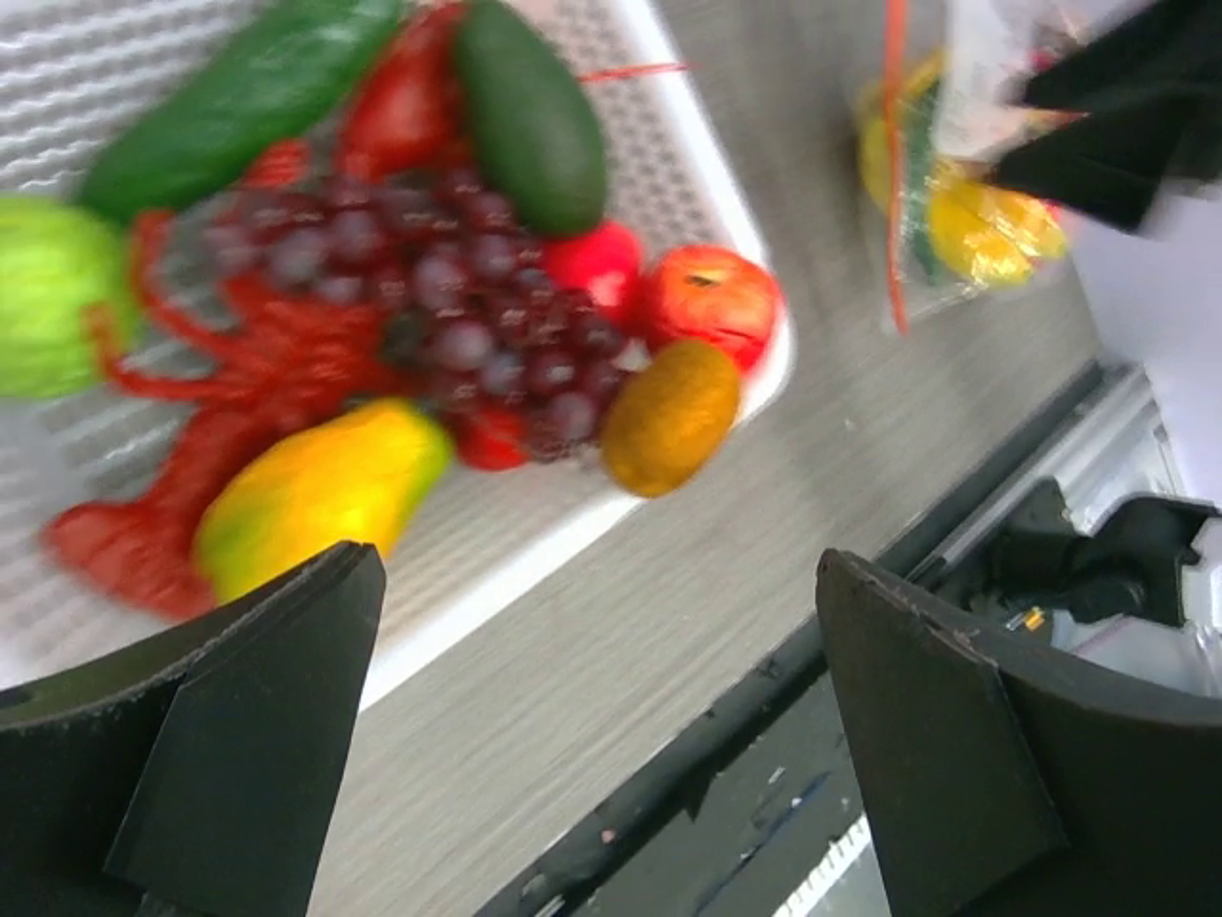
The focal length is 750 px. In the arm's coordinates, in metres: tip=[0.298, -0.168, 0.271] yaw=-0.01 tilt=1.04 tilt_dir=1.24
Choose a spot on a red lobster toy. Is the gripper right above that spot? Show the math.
Red lobster toy: pixel (230, 383)
Where the gripper would land: (357, 538)
Error right in the picture: about -0.062 m
Error up in the picture: about 0.064 m
Picture right, in the arm's axes = (cos(yaw), sin(yaw)) = (cos(-0.01), sin(-0.01)) = (1.000, -0.010)
Picture up, in the arm's axes = (-sin(yaw), cos(yaw)) = (0.010, 1.000)
Move = error right * picture right + error up * picture up = -0.062 * (1.000, -0.010) + 0.064 * (0.010, 1.000) = (-0.061, 0.065) m
New position = tip + move = (0.298, -0.168) + (-0.061, 0.065) = (0.237, -0.103) m
Length of the move = sqrt((-0.061)^2 + 0.065^2) = 0.089 m
Lined up (within 0.02 m)? 0.089 >= 0.02, so no
